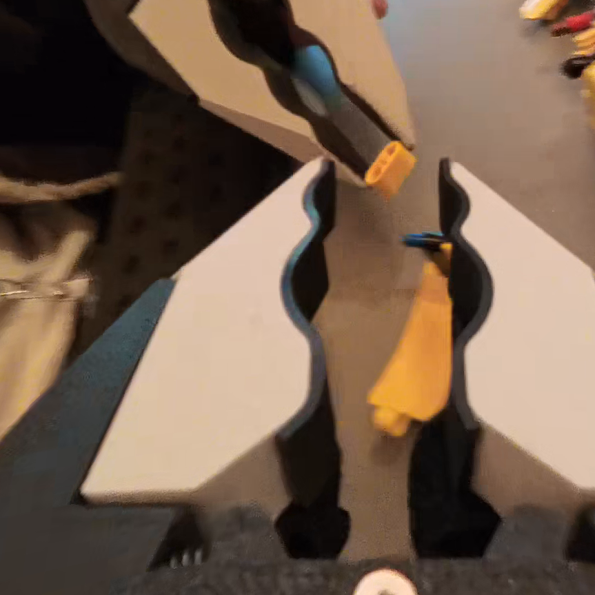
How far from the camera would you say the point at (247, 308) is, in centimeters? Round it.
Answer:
Approximately 9 cm.
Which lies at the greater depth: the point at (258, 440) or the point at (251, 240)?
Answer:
The point at (251, 240).
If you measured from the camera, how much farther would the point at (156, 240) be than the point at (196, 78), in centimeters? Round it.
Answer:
Approximately 9 cm.
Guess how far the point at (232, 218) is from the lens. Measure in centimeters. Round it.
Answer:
Approximately 25 cm.
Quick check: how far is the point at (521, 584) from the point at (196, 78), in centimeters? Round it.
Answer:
Approximately 17 cm.
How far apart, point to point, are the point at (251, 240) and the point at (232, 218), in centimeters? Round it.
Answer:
Approximately 14 cm.
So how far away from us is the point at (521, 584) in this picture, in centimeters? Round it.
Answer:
Approximately 5 cm.
